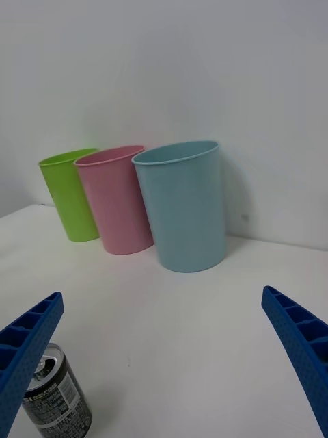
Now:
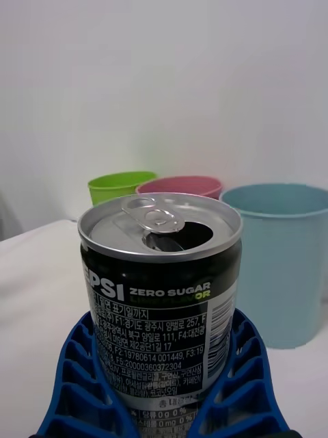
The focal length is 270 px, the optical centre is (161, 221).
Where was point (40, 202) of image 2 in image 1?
[11, 192]
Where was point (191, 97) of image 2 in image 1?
[114, 81]
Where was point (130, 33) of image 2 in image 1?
[57, 28]
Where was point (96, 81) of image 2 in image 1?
[38, 73]
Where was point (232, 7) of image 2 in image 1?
[129, 1]
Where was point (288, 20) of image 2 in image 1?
[170, 11]
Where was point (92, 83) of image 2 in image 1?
[35, 75]
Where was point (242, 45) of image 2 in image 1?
[142, 33]
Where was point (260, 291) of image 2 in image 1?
[169, 230]
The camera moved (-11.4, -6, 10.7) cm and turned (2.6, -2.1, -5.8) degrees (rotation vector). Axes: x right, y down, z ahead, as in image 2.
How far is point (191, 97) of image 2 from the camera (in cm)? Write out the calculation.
Same point in image 1: (114, 81)
Lens distortion: small
With the camera's turn undone = (114, 81) rotated by (-2.6, 2.1, 5.8) degrees = (138, 93)
Disparity in x = 138 - 191 = -53 px
Pixels from centre = 138 - 161 = -23 px
Depth = (focal length × move right - pixels from centre × move ahead) / disparity = (270 × (-11.4) - (-23) × 10.7) / (-53) = (-3078 - (-246.1)) / (-53) = -2831.9 / (-53) = 53.4 cm
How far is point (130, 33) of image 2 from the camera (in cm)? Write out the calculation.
Same point in image 1: (57, 28)
Lens distortion: too large to triangulate
Depth by eye ≈ 56.0 cm
